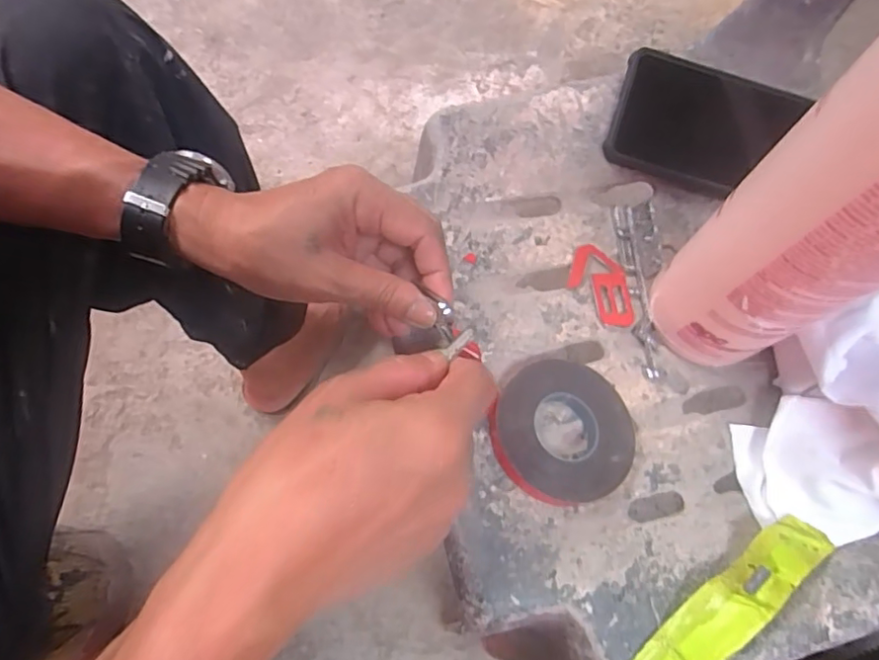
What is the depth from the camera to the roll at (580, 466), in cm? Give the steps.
Edge pixels: (489, 431), (635, 431)
Real span across the line of sight ~ 8.5 cm
Apparent span = 635 - 489 = 146 px
Focal length ~ 570 px
Depth = focal length * real span / apparent span = 570 * 8.5 / 146 = 33.2 cm
